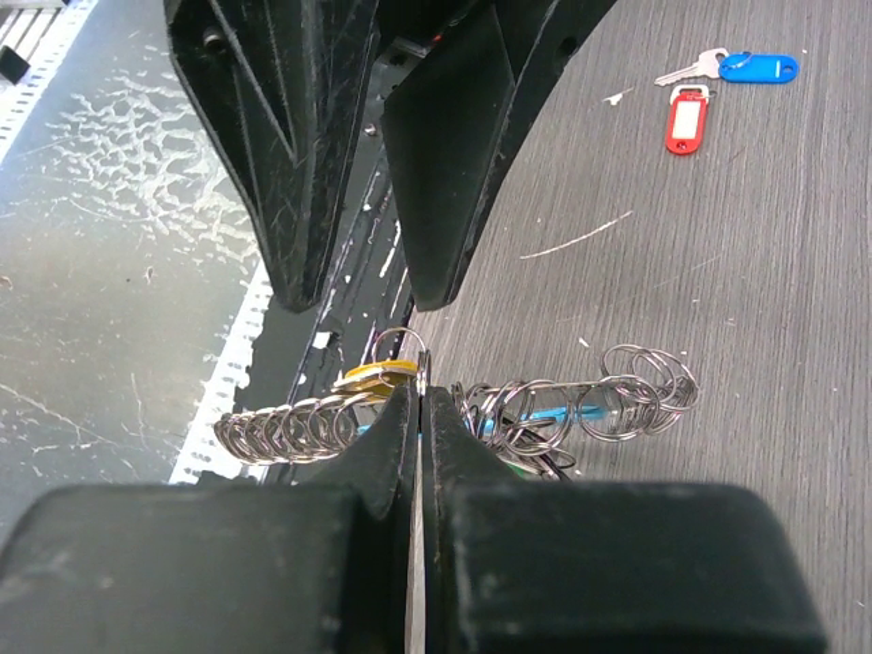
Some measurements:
fingertip-to-red tag distance ... 32.4 centimetres.
the blue-tagged key left/right of gripper ... Right.
forward gap from the gripper tips along the gripper's pointing direction to the blue-tagged key ... 29.9 centimetres.
